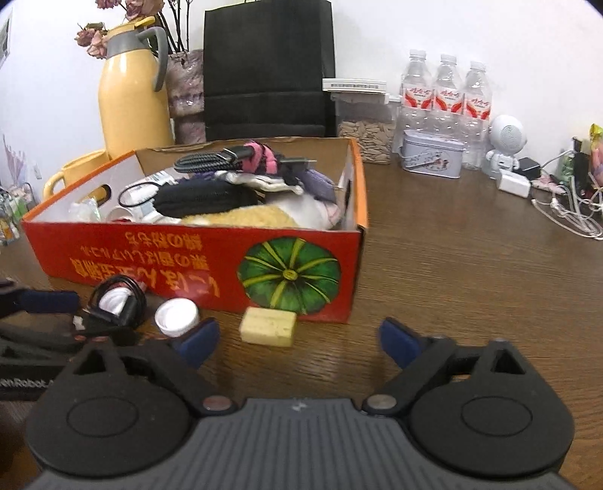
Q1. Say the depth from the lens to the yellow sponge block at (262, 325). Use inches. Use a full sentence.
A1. The z-distance from the camera to the yellow sponge block at (262, 325) is 6.4 inches.

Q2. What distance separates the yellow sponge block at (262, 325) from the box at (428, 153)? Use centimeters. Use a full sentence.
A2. The actual distance between the yellow sponge block at (262, 325) and the box at (428, 153) is close to 39.2 centimeters.

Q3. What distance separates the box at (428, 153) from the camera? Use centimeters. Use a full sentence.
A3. From where the picture was taken, the box at (428, 153) is about 40.6 centimeters away.

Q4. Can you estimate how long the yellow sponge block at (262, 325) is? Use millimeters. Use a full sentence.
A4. The longest side of the yellow sponge block at (262, 325) is approximately 32 millimeters.

